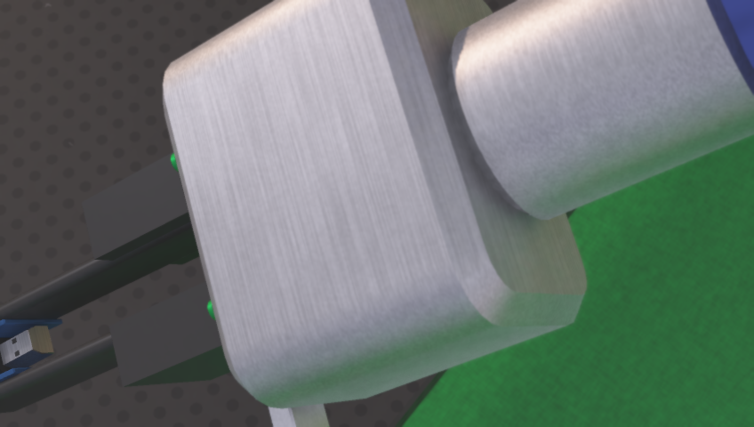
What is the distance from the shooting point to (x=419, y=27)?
0.680ft

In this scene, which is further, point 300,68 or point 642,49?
point 300,68

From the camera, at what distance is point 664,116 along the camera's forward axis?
0.619 feet

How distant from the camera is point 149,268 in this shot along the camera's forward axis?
0.273 meters

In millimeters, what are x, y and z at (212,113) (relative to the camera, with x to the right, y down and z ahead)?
(-34, -21, 223)

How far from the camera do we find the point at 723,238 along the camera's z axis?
1436 millimetres

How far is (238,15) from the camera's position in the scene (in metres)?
0.542

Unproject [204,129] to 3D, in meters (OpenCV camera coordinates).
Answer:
(-0.036, -0.017, 0.224)

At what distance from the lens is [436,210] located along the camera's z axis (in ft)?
0.636

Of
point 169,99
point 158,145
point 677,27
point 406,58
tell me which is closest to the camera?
point 677,27

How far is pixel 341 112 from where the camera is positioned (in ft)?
0.676

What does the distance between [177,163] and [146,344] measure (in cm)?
4.4

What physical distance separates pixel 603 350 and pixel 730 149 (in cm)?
34.6

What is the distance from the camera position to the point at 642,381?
1364 millimetres

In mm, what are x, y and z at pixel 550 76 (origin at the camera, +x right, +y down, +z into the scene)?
(31, -25, 193)

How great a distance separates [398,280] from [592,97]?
4.8cm

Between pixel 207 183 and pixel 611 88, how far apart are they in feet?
0.277

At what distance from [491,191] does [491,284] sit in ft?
0.069

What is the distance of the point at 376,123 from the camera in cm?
20.2

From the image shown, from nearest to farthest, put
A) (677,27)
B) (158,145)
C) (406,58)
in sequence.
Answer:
(677,27) → (406,58) → (158,145)

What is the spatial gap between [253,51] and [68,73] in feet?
1.107

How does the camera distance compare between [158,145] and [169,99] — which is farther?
[158,145]
